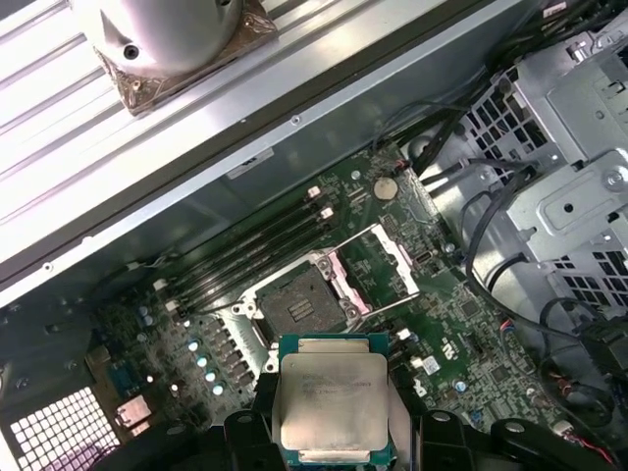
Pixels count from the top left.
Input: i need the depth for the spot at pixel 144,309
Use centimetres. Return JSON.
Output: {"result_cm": 32.2}
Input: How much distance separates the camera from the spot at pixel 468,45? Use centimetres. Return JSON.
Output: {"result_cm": 23.6}
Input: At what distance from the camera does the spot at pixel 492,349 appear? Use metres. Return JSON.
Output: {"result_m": 0.321}
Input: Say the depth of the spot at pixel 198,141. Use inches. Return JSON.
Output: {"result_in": 14.3}
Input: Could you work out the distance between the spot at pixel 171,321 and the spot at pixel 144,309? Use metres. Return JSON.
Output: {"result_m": 0.024}
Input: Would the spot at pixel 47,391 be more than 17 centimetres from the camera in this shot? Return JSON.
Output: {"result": true}
